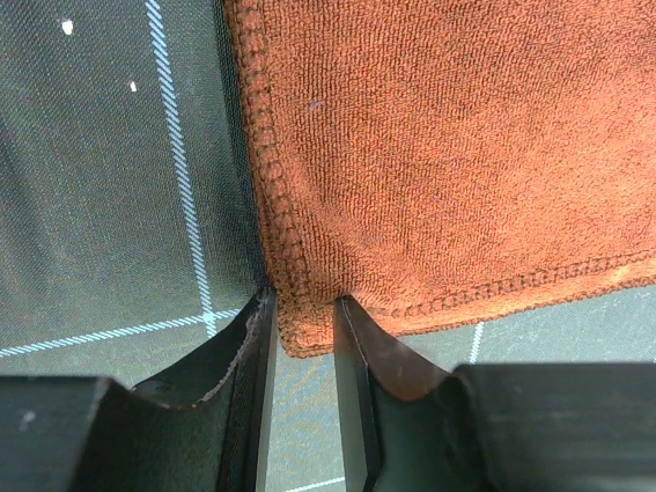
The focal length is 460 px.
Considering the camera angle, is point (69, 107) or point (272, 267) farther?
point (272, 267)

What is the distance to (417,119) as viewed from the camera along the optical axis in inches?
5.09

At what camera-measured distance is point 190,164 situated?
124mm

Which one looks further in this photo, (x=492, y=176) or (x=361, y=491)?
(x=492, y=176)

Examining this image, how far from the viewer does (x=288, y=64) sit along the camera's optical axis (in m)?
0.11

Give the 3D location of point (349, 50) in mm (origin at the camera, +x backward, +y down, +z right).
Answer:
(-115, -49, 6)

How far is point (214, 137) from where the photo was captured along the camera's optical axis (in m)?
0.12

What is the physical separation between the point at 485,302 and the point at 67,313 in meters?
0.14

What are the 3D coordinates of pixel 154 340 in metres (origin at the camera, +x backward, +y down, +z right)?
(-0.148, 0.031, -0.058)

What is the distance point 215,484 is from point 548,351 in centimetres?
18.5

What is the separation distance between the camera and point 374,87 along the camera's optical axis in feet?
0.40

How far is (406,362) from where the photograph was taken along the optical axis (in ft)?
0.29

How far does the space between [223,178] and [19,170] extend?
0.05 meters

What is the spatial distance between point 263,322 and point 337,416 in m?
0.09

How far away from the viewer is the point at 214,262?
0.460 feet

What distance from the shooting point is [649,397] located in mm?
34

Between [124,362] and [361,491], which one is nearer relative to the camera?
[361,491]

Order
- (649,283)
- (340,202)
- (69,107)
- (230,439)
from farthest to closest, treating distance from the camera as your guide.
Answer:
(649,283) → (340,202) → (69,107) → (230,439)

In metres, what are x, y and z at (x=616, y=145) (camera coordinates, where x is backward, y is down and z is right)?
(-0.150, -0.033, 0.094)

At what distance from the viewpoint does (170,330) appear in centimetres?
14.8

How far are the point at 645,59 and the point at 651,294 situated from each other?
11.6cm

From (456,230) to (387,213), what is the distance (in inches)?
1.04

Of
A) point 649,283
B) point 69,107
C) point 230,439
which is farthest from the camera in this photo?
point 649,283
